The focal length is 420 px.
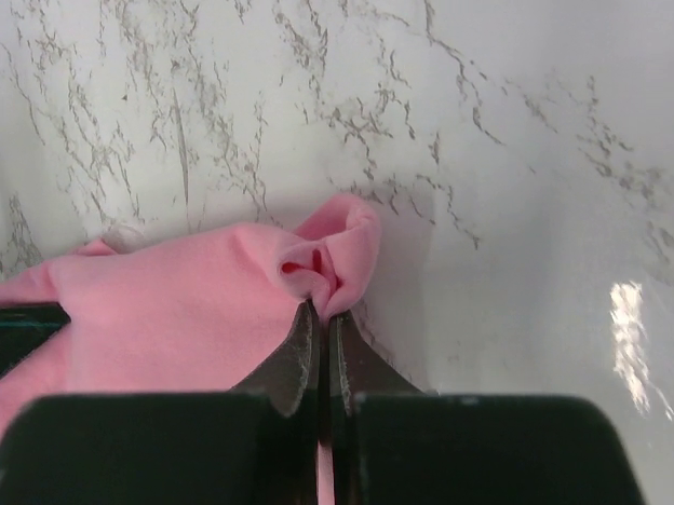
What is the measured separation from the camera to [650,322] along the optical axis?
0.394 feet

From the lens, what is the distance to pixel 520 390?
0.455 ft

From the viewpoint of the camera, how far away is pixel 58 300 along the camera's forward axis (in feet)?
0.74

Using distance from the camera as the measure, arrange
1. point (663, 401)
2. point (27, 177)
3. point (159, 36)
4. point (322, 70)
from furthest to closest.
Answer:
point (27, 177) > point (159, 36) > point (322, 70) > point (663, 401)

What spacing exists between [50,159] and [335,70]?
7.40 inches

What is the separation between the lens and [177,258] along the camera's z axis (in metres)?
0.18

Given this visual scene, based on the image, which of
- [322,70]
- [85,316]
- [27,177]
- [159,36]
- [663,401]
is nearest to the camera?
[663,401]

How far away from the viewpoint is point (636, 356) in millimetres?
123

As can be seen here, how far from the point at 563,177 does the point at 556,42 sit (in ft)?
0.13

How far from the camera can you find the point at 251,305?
170mm

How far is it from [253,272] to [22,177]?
0.19 metres

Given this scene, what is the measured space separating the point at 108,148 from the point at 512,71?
0.636 ft

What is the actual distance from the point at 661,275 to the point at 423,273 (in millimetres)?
68

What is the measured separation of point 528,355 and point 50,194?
0.27 metres

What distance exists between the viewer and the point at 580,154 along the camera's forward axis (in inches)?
4.85

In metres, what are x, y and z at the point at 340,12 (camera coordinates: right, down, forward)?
(0.001, -0.086, 0.151)

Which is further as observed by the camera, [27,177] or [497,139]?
[27,177]

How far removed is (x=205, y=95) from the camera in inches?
7.24

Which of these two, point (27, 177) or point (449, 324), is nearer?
point (449, 324)

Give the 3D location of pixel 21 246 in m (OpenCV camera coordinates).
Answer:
(-0.204, -0.004, 0.268)

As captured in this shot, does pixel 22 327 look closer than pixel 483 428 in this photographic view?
No

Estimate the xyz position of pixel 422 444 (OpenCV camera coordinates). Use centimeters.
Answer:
(0.6, 1.4, 3.2)

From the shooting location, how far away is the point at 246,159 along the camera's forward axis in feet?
0.58
